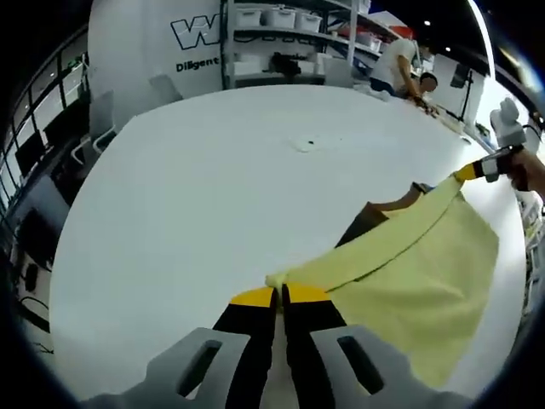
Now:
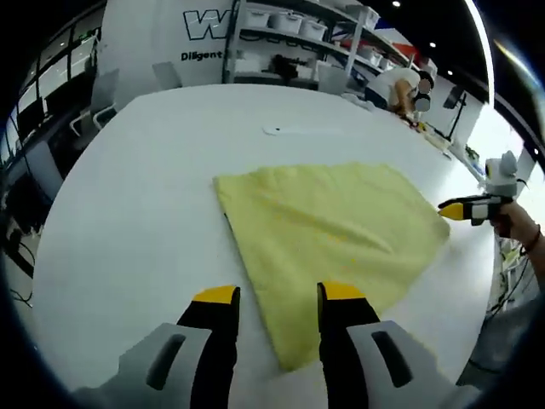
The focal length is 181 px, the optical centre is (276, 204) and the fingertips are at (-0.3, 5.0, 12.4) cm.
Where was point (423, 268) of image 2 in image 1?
[484, 304]
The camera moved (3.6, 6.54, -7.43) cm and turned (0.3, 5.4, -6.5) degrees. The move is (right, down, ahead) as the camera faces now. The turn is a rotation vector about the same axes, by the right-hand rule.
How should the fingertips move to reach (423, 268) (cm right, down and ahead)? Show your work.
Same point in image 1: (484, 304)
Lens distortion: too large to triangulate
Depth by eye: about 17.2 cm
Right of the camera: about 19.9 cm
Down from the camera: about 8.7 cm
Offset = (right, down, depth) - fingertips = (19.9, 8.7, 17.2) - (-0.3, 5.0, 12.4) = (20.2, 3.7, 4.8) cm
Between the fingers? no
